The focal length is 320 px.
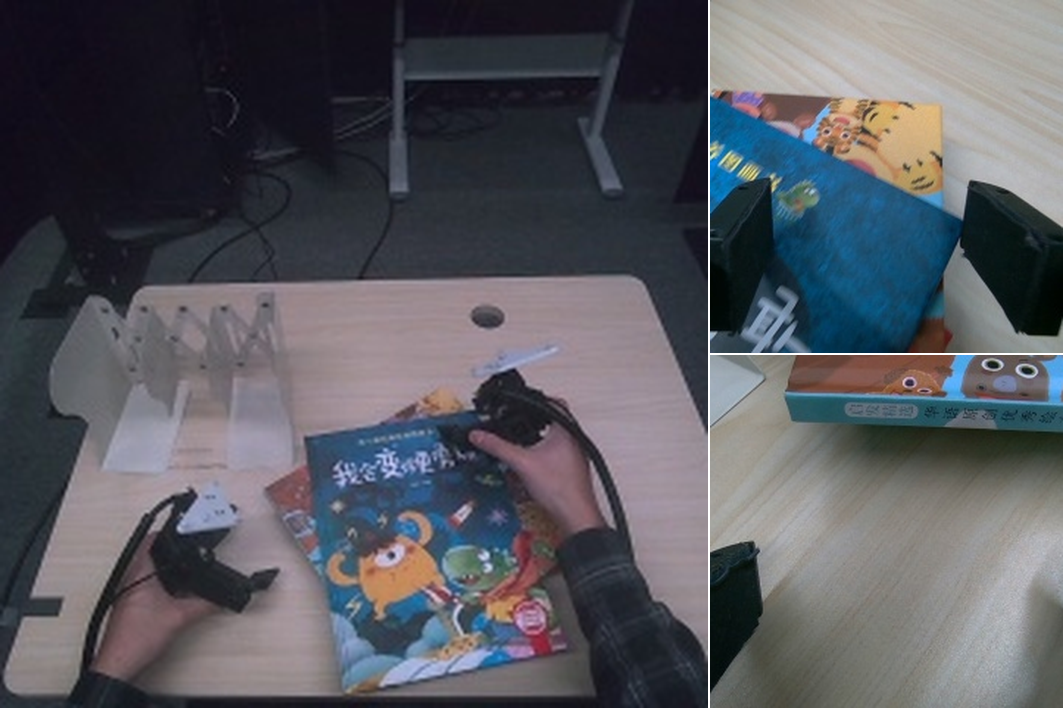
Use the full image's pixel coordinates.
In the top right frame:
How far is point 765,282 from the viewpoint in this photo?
0.08 m

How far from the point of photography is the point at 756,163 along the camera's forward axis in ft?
0.33

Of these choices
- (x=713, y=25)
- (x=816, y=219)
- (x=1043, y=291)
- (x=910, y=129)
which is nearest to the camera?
(x=1043, y=291)

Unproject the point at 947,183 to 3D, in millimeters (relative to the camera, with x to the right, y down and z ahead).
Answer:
(28, 3, 160)

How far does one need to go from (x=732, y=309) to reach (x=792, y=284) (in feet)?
0.07

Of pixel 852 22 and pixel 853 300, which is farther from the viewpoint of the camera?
pixel 852 22

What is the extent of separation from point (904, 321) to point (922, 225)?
0.03 m

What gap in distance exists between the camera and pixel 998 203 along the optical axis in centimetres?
8.4

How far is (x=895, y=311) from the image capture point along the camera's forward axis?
84 mm

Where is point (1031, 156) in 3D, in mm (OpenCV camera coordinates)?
(70, -10, 169)

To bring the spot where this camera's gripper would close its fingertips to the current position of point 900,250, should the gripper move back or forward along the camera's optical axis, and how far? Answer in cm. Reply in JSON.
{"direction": "back", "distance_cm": 2.2}

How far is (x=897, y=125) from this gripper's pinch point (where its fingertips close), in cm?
4.0

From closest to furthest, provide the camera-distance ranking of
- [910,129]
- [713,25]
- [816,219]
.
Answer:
[816,219] → [910,129] → [713,25]

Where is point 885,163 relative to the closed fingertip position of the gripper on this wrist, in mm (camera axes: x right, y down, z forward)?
(8, -11, 16)

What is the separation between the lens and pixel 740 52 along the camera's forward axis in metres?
0.20

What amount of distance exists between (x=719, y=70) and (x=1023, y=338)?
213mm

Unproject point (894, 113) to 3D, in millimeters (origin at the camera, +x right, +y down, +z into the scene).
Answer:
(3, -27, 140)

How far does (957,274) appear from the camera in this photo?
140 millimetres

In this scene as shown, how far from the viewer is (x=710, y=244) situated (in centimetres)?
5.8

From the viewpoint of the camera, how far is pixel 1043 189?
161mm

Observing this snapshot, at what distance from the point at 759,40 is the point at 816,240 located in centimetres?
17.1

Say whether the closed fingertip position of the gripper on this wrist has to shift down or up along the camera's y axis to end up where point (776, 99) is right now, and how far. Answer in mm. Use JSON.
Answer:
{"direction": "up", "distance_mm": 42}

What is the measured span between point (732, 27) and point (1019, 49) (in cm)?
18.7

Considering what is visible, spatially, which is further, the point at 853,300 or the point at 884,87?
the point at 884,87

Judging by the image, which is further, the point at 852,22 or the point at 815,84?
the point at 852,22

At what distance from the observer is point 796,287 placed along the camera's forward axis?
0.274ft
